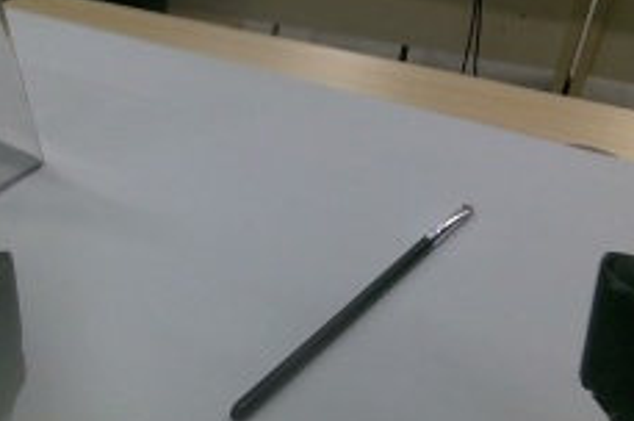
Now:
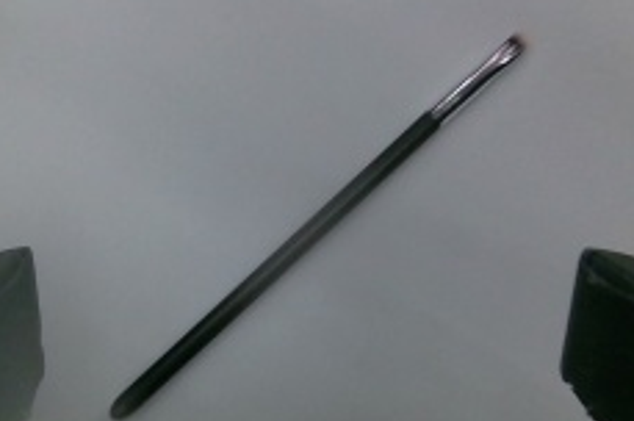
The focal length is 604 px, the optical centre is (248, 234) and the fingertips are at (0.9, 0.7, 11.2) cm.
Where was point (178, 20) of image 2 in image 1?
[251, 208]
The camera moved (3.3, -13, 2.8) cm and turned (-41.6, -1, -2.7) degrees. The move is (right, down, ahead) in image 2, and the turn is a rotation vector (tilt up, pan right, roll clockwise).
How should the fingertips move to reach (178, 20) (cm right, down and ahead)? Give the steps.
Match in image 1: (251, 208)
Lens distortion: small
Without the rotation = (251, 208) rotated by (41.6, 1, 2.7) degrees = (281, -350)
Parallax in y = -350 - 20 = -370 px
Pixels from centre = -350 - 234 = -584 px
Depth = (focal length · move down - pixels from centre · move ahead) / parallax = (604 · (-13) - (-584) · 2.8) / (-370) = (-7852 - (-1635.2)) / (-370) = -6216.8 / (-370) = 16.8 cm
Right of the camera = (x - centre x) · depth / focal length = (178 - 248) · 16.8 / 604 = -1.9 cm
Down from the camera = (y - centre y) · depth / focal length = (20 - 234) · 16.8 / 604 = -6.0 cm
Offset = (right, down, depth) - fingertips = (-1.9, -6.0, 16.8) - (0.9, 0.7, 11.2) = (-2.8, -6.7, 5.6) cm
Between the fingers? no
